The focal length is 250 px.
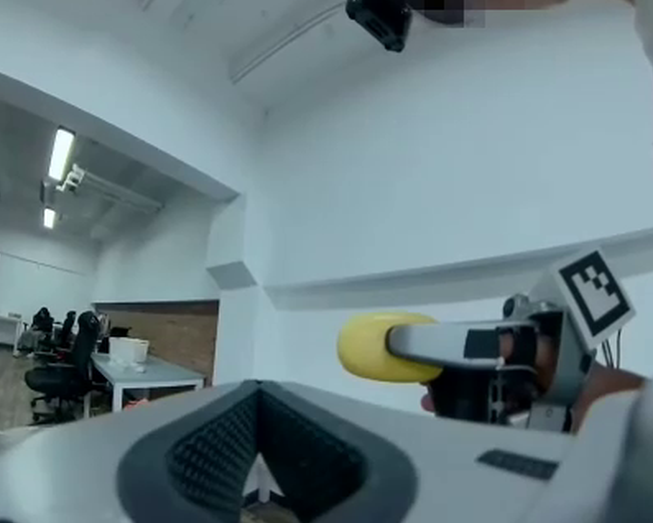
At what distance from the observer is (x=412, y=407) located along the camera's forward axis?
44.84 inches

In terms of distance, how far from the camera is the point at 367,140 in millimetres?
1438

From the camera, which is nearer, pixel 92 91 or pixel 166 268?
pixel 92 91

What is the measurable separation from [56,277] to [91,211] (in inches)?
80.83

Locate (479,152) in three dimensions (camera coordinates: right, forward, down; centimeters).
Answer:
(75.3, 110.8, -51.0)

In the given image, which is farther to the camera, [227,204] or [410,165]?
[227,204]

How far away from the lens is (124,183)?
2.805 meters

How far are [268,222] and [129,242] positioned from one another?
3449mm

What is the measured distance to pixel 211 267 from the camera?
5.313 feet

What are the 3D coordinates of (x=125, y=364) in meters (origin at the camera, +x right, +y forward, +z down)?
(-1.661, 1.576, 0.913)

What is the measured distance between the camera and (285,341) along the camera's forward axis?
1.564 meters

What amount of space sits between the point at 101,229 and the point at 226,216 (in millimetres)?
4765

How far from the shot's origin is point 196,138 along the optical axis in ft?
4.430

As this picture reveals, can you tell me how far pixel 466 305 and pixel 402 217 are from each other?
0.511 m

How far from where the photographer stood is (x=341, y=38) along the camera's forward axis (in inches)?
58.29

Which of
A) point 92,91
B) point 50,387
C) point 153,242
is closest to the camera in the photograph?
point 92,91

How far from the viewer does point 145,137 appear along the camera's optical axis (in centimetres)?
103.5

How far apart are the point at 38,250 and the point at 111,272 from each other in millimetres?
2194

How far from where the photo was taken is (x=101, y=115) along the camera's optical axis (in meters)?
0.806

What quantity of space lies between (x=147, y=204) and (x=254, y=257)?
8.027 feet

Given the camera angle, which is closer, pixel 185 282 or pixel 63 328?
pixel 185 282

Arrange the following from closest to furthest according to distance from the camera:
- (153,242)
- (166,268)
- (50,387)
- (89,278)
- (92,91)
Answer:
(92,91)
(50,387)
(166,268)
(153,242)
(89,278)

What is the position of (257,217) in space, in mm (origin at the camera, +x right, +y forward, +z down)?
(-468, 1645, -305)
